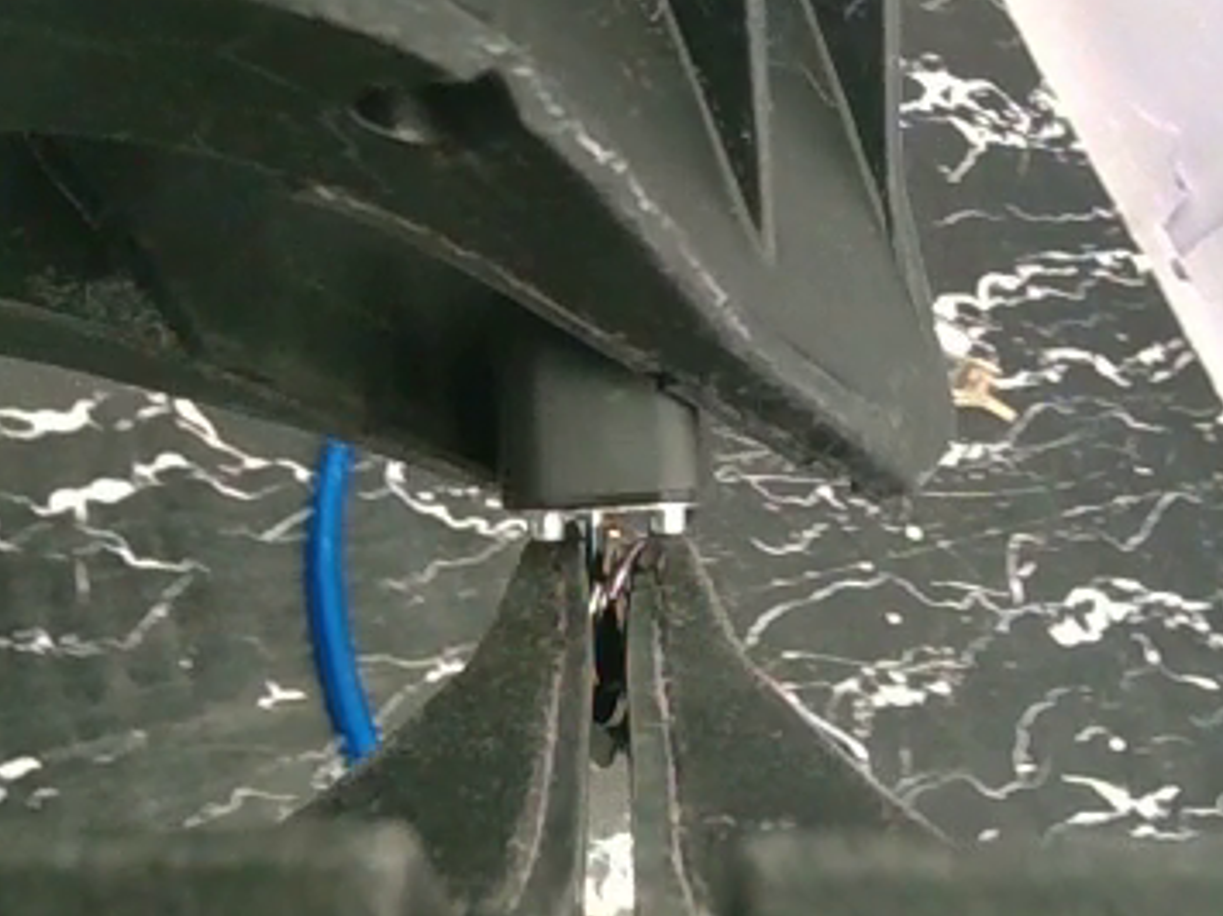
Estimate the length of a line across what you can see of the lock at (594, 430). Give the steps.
True span ≈ 1.8 cm
Endpoints: (499, 426), (702, 435)
Apparent span = sqrt((702 - 499)^2 + (435 - 426)^2) = 203 px
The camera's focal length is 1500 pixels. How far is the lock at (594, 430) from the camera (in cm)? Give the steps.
Depth = focal length * true span / apparent span = 1500 * 1.8 / 203 = 13.3 cm
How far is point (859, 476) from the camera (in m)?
0.14
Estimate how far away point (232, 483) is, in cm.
58.5
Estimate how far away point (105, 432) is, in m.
0.57
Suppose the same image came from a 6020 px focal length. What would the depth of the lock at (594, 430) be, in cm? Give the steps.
Depth = focal length * true span / apparent span = 6020 * 1.8 / 203 = 53.4 cm
